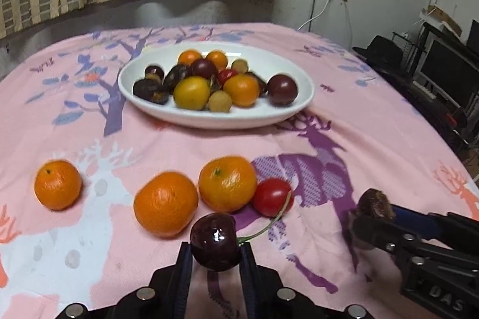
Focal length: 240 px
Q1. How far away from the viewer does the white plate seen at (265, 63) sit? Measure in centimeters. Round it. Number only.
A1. 34

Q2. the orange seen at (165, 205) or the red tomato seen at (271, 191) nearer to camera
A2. orange

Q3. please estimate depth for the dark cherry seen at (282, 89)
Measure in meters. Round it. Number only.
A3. 0.25

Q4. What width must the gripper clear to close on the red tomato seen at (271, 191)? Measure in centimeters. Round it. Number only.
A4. 2

